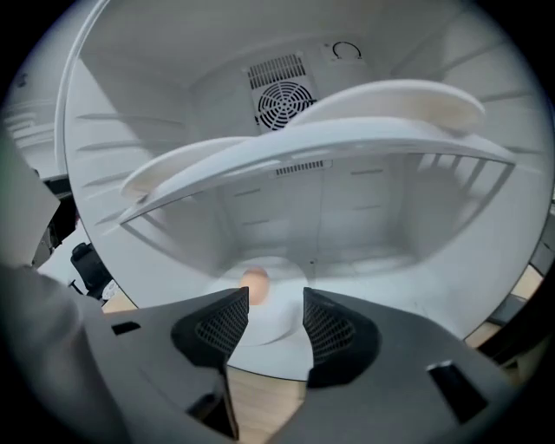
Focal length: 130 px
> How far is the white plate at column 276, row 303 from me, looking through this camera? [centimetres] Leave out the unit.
16.3
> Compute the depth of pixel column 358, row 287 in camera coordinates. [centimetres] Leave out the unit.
15.2
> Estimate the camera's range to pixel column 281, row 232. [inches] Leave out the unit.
9.8
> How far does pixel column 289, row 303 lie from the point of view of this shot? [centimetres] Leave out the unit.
16.0
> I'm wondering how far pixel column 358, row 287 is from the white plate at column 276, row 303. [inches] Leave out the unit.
4.5
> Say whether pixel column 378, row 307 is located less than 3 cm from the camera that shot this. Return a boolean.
False
